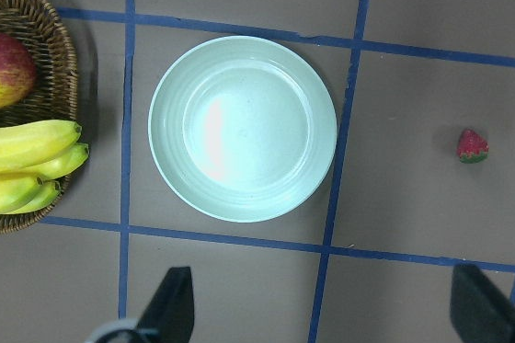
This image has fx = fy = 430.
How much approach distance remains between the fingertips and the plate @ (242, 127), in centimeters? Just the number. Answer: 31.5
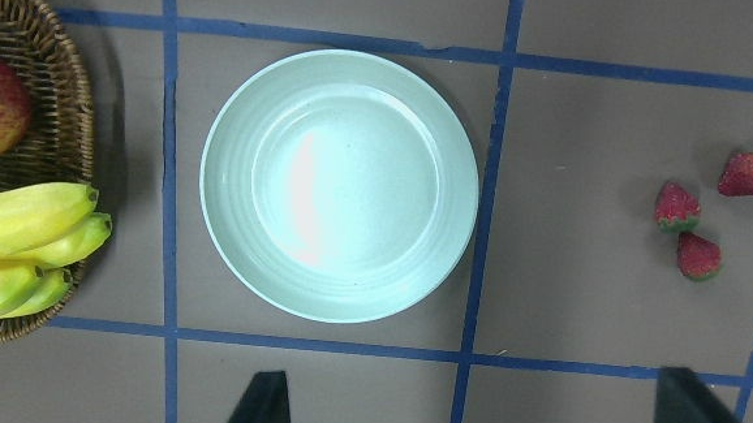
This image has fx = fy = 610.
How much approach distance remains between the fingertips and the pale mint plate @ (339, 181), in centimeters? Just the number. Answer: 29.5
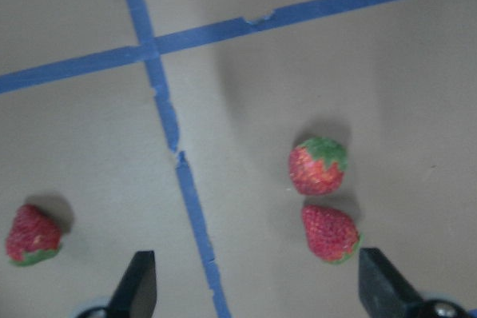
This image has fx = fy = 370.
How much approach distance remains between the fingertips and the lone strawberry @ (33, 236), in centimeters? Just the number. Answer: 5.6
